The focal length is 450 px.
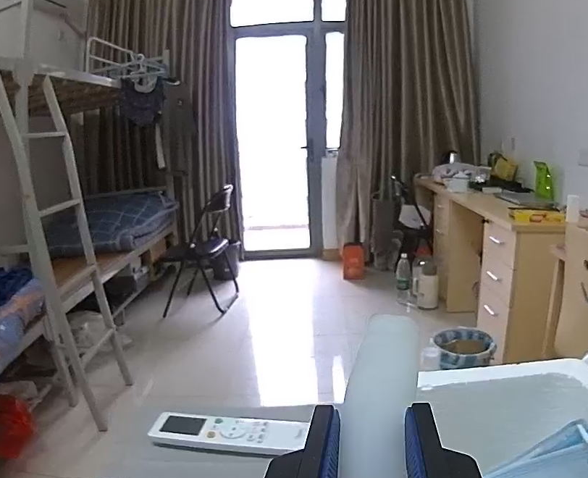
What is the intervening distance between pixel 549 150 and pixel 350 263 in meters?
1.592

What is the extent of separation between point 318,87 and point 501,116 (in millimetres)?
1481

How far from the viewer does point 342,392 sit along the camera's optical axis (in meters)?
1.802

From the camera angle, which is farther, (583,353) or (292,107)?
(292,107)

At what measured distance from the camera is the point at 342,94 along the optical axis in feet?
11.230

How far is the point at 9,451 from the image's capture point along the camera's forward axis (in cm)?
125.8

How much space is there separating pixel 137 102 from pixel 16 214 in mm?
1175

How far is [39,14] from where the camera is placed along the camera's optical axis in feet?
8.977

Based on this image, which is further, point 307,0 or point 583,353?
point 307,0

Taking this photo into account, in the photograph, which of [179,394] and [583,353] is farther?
[179,394]

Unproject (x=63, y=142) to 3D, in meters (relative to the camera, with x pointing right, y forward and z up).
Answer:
(-1.000, 1.713, 0.438)

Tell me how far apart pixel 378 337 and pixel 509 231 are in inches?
65.41

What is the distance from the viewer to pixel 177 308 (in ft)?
9.281

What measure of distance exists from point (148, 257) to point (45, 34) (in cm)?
202.0

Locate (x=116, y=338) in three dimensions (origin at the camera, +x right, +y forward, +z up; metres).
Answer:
(-0.819, 1.889, -0.421)

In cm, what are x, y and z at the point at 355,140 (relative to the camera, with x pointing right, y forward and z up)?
(45.9, 342.9, 77.4)

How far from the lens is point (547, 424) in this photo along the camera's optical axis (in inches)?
9.98

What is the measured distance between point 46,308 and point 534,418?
1848mm

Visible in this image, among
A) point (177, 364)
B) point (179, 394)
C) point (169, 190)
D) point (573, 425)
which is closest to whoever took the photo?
point (573, 425)

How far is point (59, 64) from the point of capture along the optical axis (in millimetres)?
3136

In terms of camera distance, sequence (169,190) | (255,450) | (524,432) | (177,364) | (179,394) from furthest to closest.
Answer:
(169,190), (177,364), (179,394), (255,450), (524,432)

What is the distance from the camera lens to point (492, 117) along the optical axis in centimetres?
304.2

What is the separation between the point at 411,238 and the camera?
2.924 metres
